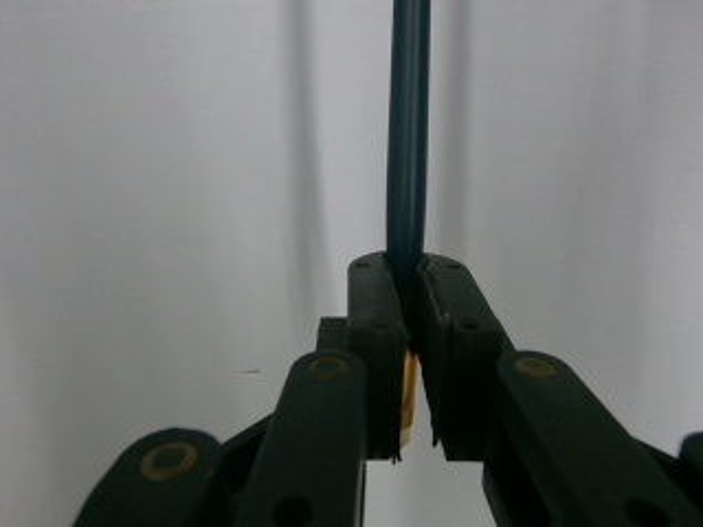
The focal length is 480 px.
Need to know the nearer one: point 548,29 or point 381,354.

point 381,354

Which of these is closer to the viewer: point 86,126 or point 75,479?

point 86,126

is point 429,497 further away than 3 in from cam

yes

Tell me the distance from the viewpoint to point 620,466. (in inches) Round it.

2 in

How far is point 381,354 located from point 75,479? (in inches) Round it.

6 in

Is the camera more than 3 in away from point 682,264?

yes

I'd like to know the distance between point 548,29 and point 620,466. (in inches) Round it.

5 in

